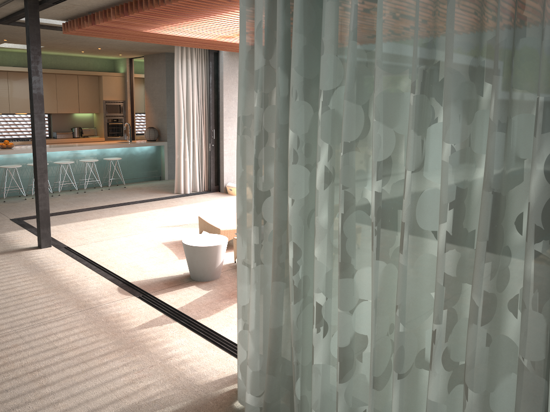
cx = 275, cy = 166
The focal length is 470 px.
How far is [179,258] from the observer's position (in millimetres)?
5520

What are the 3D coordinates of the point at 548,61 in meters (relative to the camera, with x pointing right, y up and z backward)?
(0.85, 0.33, -1.47)

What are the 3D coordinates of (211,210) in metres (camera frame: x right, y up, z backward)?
(-1.09, -0.75, -8.11)

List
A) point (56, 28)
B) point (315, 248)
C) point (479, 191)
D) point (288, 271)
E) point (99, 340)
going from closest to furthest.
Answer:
point (479, 191)
point (315, 248)
point (288, 271)
point (99, 340)
point (56, 28)

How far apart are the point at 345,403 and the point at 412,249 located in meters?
0.87

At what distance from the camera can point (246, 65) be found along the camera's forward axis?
8.34 feet

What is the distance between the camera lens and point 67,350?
3.41 meters

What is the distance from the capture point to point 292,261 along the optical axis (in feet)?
7.63

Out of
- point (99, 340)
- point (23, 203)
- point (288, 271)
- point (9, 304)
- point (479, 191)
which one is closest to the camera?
point (479, 191)

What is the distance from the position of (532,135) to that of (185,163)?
823 cm

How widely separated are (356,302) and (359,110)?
2.88 ft

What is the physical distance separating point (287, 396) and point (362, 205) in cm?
124

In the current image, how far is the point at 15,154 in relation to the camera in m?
9.06

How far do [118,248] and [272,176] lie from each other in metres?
3.96

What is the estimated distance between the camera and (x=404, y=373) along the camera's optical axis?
6.39 feet

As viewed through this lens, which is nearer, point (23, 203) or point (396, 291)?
point (396, 291)

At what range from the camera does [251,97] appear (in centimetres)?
258

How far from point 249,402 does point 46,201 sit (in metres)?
4.20

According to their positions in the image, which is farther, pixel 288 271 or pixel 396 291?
pixel 288 271

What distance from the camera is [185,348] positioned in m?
3.45

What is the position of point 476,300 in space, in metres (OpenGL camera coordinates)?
(0.71, -0.47, -1.67)

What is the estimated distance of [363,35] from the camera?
2003mm

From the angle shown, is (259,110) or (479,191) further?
(259,110)
